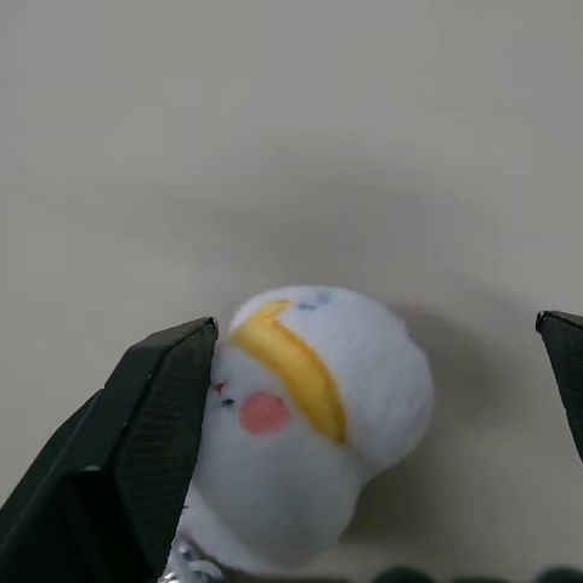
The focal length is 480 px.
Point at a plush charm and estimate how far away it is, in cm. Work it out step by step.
Position in the image: (307, 418)
Edges: (205, 412), (407, 452)
Apparent size = √((407 - 205)² + (452 - 412)²) = 206 px
True size ≈ 4.2 cm
Distance = focal length · true size / apparent size = 480 · 4.2 / 206 = 9.8 cm
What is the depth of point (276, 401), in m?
0.091
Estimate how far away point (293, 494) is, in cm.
8.8
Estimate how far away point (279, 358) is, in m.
0.096
